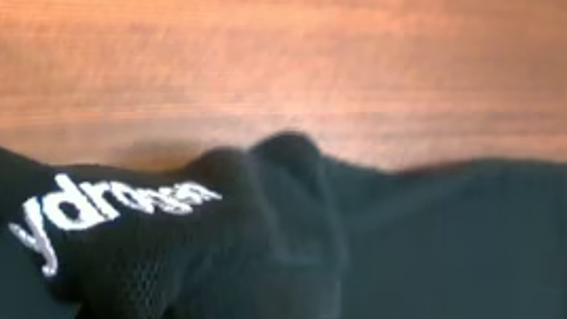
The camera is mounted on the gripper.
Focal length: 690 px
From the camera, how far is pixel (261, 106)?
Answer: It's roughly 11.7 inches from the lens.
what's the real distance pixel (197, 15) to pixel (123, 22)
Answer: About 1.4 inches.
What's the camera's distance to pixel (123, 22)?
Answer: Looks like 10.2 inches.
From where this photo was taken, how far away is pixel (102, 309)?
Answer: About 3.4 inches.
